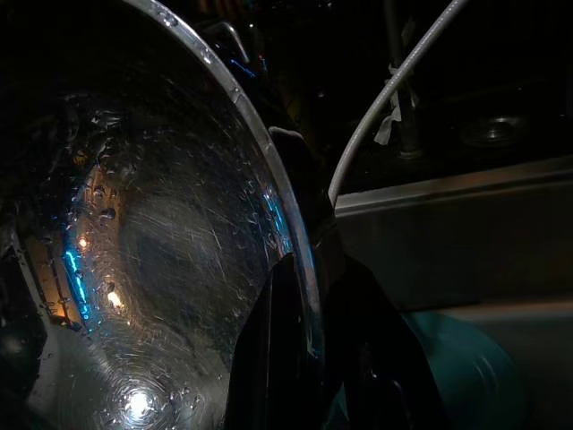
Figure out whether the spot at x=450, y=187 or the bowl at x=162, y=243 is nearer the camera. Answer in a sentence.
The closer one is the bowl at x=162, y=243.
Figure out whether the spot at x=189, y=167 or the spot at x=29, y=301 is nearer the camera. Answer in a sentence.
The closer one is the spot at x=189, y=167.
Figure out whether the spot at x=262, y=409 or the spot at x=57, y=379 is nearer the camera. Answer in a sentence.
The closer one is the spot at x=262, y=409.
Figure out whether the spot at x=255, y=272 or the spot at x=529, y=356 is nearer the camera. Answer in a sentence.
The closer one is the spot at x=255, y=272.
